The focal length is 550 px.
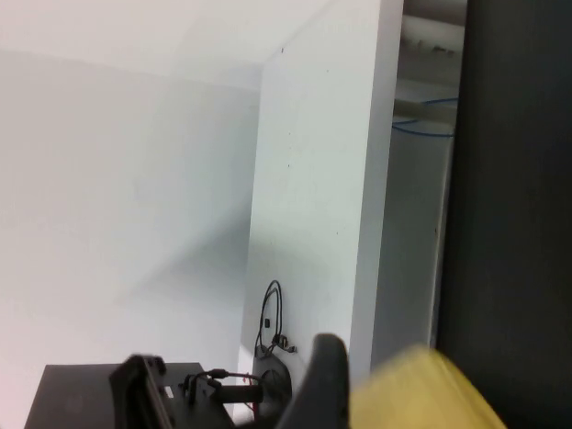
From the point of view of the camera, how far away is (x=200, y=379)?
967mm

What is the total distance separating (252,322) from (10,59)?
790 mm

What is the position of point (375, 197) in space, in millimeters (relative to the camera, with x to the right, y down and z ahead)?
(116, -23, 726)

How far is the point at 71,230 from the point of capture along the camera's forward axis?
1312mm

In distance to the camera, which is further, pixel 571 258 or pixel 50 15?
pixel 50 15

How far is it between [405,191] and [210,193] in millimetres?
517

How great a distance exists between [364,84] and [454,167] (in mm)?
179

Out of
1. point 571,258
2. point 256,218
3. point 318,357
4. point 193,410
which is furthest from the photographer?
point 256,218

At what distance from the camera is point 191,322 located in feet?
4.714

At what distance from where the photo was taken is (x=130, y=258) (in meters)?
1.366

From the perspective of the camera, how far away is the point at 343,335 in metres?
0.744

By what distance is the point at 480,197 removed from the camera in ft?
1.976

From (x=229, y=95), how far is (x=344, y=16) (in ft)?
2.009

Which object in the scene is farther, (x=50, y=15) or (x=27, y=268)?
(x=27, y=268)

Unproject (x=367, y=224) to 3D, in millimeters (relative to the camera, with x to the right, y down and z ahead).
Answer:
(107, 13, 724)

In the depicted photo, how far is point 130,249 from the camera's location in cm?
136.4

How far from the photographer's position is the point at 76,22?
1.089 metres

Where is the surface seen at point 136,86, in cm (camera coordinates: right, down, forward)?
(-35.7, -30.5, 133.1)

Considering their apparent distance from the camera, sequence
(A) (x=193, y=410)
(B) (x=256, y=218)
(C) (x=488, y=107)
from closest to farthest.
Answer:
(C) (x=488, y=107) < (A) (x=193, y=410) < (B) (x=256, y=218)

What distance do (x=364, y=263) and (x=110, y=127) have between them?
83.4 centimetres

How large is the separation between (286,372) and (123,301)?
1.954ft

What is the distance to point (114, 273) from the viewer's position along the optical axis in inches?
53.40

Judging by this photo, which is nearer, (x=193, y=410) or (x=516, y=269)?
(x=516, y=269)
